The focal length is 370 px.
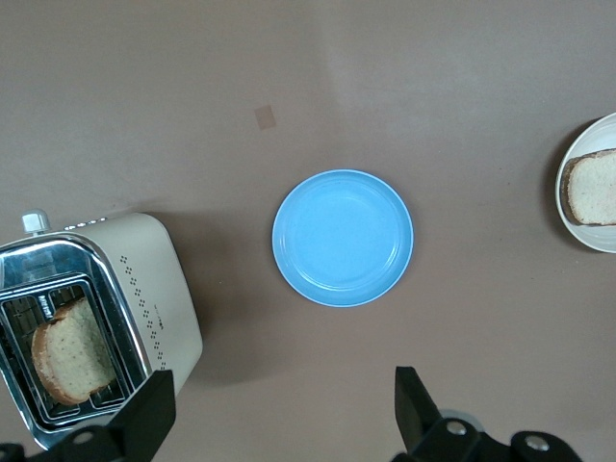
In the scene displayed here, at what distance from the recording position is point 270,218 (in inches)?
21.48

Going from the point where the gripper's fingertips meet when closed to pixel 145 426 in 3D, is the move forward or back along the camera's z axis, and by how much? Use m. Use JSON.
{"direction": "back", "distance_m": 0.041}

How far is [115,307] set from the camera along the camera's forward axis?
38.2 cm

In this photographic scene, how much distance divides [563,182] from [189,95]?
21.19 inches

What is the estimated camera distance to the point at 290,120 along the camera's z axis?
0.519m

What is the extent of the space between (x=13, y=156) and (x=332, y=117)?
459mm

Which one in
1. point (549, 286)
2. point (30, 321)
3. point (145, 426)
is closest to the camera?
point (145, 426)

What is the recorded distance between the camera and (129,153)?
52.9 centimetres

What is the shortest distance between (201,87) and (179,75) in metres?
0.034

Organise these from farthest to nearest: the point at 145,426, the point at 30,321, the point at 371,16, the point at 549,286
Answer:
the point at 549,286 → the point at 371,16 → the point at 30,321 → the point at 145,426

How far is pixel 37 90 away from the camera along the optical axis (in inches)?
20.21

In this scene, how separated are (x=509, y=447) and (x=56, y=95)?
634mm

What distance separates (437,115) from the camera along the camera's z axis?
0.516m

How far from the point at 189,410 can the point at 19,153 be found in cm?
46.6

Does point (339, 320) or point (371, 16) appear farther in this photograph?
point (339, 320)

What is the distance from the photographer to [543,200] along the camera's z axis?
21.16 inches

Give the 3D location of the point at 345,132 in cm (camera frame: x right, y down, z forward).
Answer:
(4.8, -14.4, 52.2)

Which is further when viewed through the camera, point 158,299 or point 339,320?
point 339,320

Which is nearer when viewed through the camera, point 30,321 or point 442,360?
point 30,321

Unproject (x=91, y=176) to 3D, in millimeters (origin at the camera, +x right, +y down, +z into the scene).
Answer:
(-317, -85, 535)

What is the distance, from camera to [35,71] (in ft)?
1.668

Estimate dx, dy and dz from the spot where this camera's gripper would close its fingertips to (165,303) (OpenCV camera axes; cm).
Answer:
(-17.3, 2.4, 30.3)

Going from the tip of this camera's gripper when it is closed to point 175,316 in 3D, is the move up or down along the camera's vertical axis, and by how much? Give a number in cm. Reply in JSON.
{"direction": "down", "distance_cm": 4.4}

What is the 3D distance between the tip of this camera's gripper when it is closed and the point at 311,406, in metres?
0.491

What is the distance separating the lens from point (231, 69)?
0.506 m

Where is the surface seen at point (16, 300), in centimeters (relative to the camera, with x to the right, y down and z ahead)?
(-31.4, 7.0, 39.4)

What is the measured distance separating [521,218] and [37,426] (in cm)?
66.7
